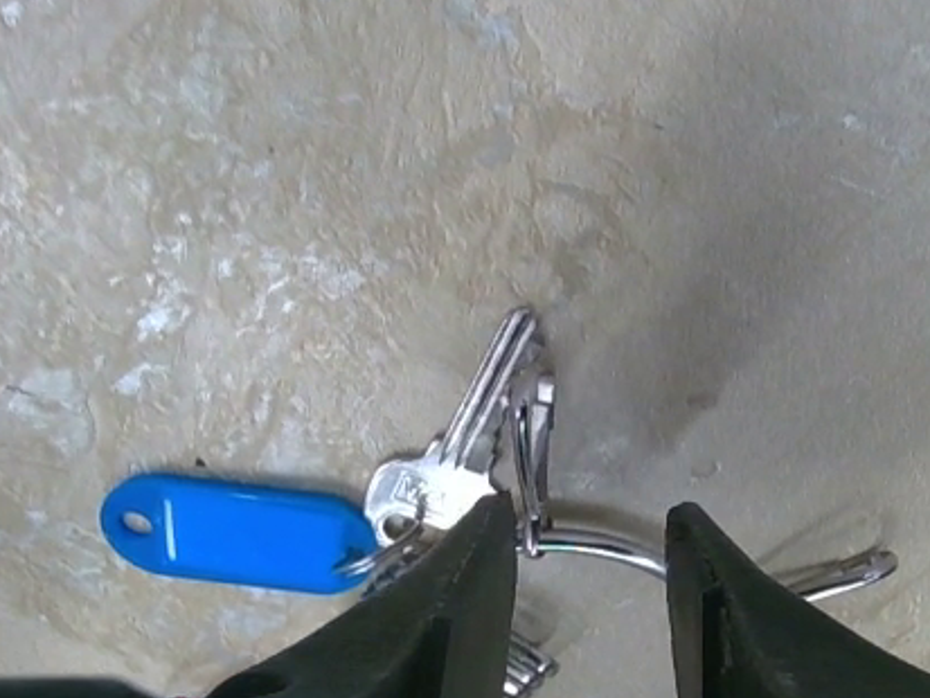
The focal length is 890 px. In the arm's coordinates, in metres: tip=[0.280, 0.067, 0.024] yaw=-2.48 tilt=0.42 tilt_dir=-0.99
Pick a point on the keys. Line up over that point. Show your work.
Keys: at (453, 455)
Spot straight below the gripper: (589, 481)
Error right in the image ≈ -0.024 m
Error up in the image ≈ 0.007 m
Image right, in the arm's axes = (cos(yaw), sin(yaw)) = (cos(-2.48), sin(-2.48)) = (-0.789, -0.614)
Image up, in the arm's axes = (-sin(yaw), cos(yaw)) = (0.614, -0.789)
Move = error right × image right + error up × image up = -0.024 × (-0.789, -0.614) + 0.007 × (0.614, -0.789) = (0.023, 0.009) m
New position = tip + move = (0.280, 0.067) + (0.023, 0.009) = (0.303, 0.076) m
Length of the move = √(0.023² + 0.009²) = 0.025 m
Lined up to begin with (within 0.02 m)? 0.025 ≥ 0.02, so no
